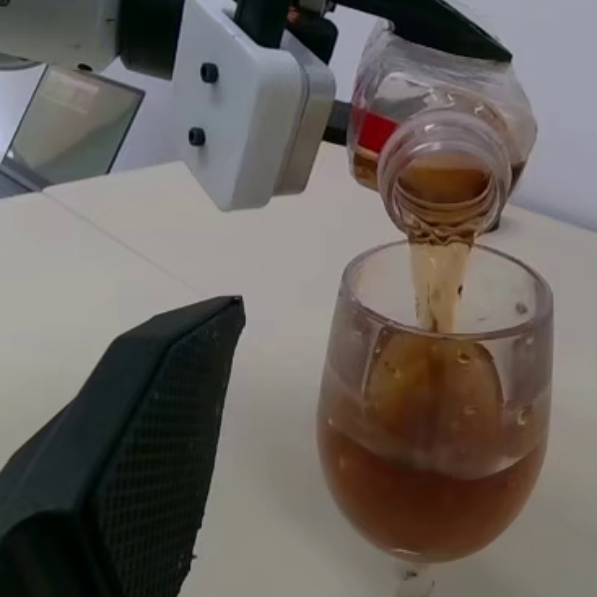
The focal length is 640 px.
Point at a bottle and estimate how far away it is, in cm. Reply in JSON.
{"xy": [433, 140], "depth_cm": 16.3}
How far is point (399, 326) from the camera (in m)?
0.156
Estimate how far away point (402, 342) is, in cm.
15.6
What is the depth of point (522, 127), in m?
0.188
